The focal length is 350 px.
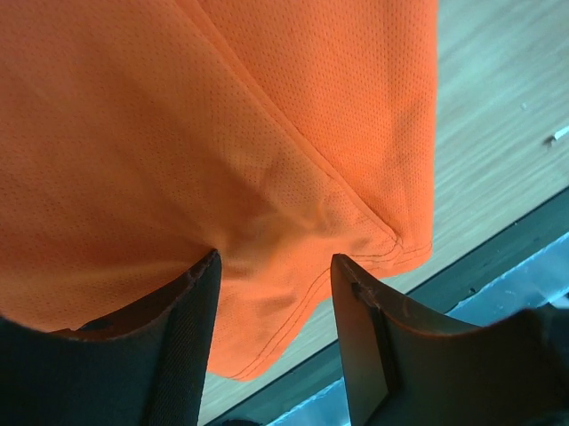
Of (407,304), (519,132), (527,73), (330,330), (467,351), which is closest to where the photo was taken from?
(467,351)

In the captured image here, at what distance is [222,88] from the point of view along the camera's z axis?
0.10 meters

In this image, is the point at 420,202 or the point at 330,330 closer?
the point at 420,202

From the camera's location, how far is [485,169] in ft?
0.66

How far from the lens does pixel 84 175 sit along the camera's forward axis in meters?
0.10

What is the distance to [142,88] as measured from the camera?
90mm

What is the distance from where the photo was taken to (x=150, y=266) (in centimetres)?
13.3

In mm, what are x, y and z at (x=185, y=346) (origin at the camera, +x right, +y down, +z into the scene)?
(-27, 35, 92)

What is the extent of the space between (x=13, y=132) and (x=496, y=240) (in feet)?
1.07

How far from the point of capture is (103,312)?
0.438ft

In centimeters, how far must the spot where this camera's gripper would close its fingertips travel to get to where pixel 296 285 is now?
4.8

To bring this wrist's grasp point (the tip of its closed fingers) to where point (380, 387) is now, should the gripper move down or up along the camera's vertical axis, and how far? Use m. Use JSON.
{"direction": "down", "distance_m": 0.020}

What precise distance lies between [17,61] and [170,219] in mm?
63

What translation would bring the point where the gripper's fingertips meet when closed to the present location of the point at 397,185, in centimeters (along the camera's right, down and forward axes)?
(5.5, -3.2, 1.0)

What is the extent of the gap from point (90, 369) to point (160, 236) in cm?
8.2

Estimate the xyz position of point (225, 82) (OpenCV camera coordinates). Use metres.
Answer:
(-0.017, -0.037, 0.097)

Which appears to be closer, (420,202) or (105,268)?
(105,268)

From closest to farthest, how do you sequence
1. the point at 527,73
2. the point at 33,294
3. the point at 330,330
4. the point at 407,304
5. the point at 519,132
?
the point at 407,304 < the point at 33,294 < the point at 527,73 < the point at 519,132 < the point at 330,330

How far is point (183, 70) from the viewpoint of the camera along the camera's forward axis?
0.09 m

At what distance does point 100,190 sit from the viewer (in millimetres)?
104

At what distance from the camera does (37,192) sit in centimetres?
9.5

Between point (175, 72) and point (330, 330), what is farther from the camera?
point (330, 330)

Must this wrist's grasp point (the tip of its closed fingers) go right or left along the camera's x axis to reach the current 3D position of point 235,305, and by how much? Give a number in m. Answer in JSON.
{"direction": "left", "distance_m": 0.022}

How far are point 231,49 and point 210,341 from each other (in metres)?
0.10

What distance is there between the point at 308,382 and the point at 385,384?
0.32 metres

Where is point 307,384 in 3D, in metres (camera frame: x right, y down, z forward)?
(0.023, 0.177, 0.361)
